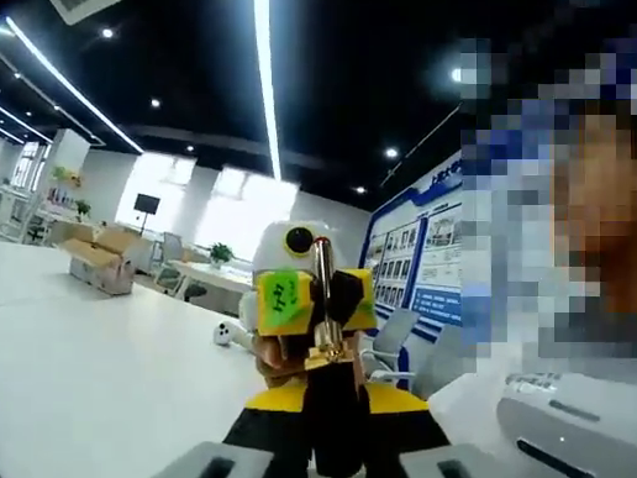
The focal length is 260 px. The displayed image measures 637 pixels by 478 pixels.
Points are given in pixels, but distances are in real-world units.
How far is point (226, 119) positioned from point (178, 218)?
230.6cm

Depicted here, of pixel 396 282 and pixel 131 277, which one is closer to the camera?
pixel 131 277

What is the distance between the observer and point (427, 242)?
8.437 feet

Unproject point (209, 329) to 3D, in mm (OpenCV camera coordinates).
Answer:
(-314, 248, 661)

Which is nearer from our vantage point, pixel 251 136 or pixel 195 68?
pixel 195 68

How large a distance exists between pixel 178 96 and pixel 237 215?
257.8cm

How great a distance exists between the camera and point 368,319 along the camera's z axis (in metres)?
0.123

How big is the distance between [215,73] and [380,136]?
234.2 cm

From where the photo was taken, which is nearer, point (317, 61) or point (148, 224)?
point (317, 61)

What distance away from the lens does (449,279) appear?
6.248 ft

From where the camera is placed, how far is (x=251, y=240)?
15.994 feet

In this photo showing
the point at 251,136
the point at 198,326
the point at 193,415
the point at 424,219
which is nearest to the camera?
the point at 193,415

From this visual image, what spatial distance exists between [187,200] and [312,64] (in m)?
3.828

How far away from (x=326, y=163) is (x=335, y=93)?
5.493 feet

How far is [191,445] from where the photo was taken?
0.202 meters

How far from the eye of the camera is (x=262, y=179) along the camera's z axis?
5.265 meters

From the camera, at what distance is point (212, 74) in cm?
260.7

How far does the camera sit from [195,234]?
4.744 metres

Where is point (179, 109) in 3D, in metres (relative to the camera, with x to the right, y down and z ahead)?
(-2.259, -2.120, 3.399)

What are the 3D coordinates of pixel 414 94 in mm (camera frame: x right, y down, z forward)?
(991, -1578, 2357)

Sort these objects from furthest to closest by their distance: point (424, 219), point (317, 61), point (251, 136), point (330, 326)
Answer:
1. point (251, 136)
2. point (424, 219)
3. point (317, 61)
4. point (330, 326)

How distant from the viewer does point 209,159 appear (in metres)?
5.132

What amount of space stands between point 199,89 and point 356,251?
13.325 ft
